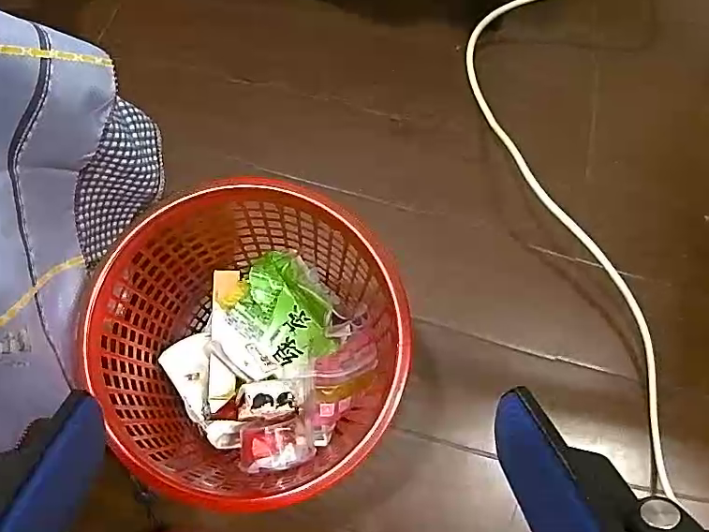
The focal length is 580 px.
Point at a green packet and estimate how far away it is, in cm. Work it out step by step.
Location: (287, 305)
Opposite edges: (251, 265), (321, 356)
Size in the image = sqrt((321 - 251)^2 + (356 - 265)^2) = 115 px
Real size: about 8.7 cm
Depth = focal length * real size / size in the image = 580 * 8.7 / 115 = 43.9 cm
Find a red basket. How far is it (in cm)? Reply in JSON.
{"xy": [151, 288], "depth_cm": 41.7}
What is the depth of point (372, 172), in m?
0.567
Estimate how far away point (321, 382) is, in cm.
41.7
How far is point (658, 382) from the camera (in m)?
0.471
